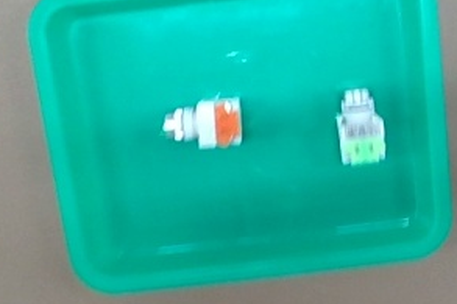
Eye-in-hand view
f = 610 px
To reach the light-green block seen at x=359, y=130 in this image, which way should the green tray seen at x=248, y=254 go vertically?
[A] down [B] up
[B] up
Taking the light-green block seen at x=359, y=130 as the fixed target, in which direction, right or left, must the green tray seen at x=248, y=254 travel within the frame?
[A] right [B] left
[A] right
Seen from the wrist camera, is moving the orange block seen at x=208, y=123 toward the light-green block seen at x=359, y=130 a move to the right or to the left?
[A] left [B] right
[B] right
The orange block seen at x=208, y=123 doesn't move. Which direction in the frame, up or down, does the green tray seen at x=248, y=254 have to travel to reach it?
[A] down [B] up
[B] up
Is the light-green block seen at x=359, y=130 more than 20 mm wide?
[A] No [B] Yes
[B] Yes
